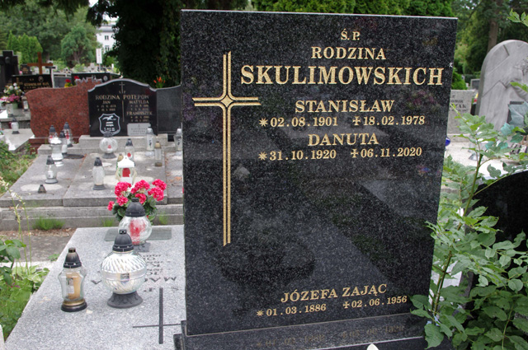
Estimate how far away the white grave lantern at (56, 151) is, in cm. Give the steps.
Endpoints: (54, 136), (58, 166)
True size ~ 30.6 cm
Apparent size = sqrt((58 - 54)**2 + (166 - 136)**2) = 30 px
Focal length ~ 530 px
Distance = focal length * true size / apparent size = 530 * 30.6 / 30 = 540.6 cm
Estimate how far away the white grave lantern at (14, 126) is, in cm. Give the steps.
Endpoints: (14, 117), (15, 134)
True size ~ 23.6 cm
Apparent size = sqrt((15 - 14)**2 + (134 - 117)**2) = 17 px
Distance = focal length * true size / apparent size = 530 * 23.6 / 17 = 735.8 cm
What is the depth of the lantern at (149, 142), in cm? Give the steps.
Endpoints: (149, 125), (149, 155)
True size ~ 32.8 cm
Apparent size = 155 - 125 = 30 px
Distance = focal length * true size / apparent size = 530 * 32.8 / 30 = 579.5 cm
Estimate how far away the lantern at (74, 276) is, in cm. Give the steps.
Endpoints: (71, 247), (73, 312)
True size ~ 25.1 cm
Apparent size = sqrt((73 - 71)**2 + (312 - 247)**2) = 65 px
Distance = focal length * true size / apparent size = 530 * 25.1 / 65 = 204.7 cm
